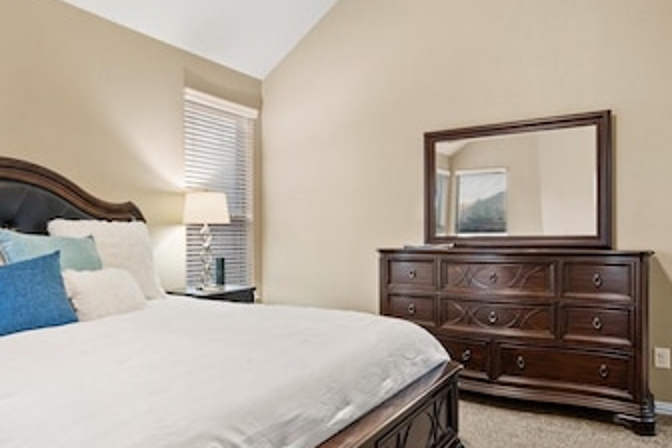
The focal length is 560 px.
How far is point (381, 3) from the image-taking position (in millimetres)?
4558

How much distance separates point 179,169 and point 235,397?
10.1 feet

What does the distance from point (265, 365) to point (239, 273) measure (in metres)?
3.29

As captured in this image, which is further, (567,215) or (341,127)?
(341,127)

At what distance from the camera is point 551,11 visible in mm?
3921

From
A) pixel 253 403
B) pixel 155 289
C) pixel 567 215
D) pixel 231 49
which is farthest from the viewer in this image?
pixel 231 49

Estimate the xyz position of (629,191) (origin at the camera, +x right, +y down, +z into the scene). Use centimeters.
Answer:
(180, -20, 369)

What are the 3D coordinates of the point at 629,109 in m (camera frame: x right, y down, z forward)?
(1.79, -0.71, 3.68)

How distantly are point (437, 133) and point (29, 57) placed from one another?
2768 millimetres

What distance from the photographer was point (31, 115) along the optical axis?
3178mm

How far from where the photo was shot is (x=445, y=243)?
4193 millimetres

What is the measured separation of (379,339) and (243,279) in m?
2.94

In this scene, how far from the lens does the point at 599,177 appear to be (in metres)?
3.73

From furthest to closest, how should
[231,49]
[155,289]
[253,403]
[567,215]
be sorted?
[231,49], [567,215], [155,289], [253,403]

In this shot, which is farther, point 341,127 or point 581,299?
point 341,127

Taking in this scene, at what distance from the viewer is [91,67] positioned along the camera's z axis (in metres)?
3.54

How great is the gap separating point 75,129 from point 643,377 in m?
3.65

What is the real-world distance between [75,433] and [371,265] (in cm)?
351

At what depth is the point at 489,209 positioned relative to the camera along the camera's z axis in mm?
4065

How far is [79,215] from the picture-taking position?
3.33 meters

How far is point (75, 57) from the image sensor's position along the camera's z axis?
11.3 feet

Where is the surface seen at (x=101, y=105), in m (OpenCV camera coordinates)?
(-1.57, -0.78, 3.62)

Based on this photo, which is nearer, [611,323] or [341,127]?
[611,323]
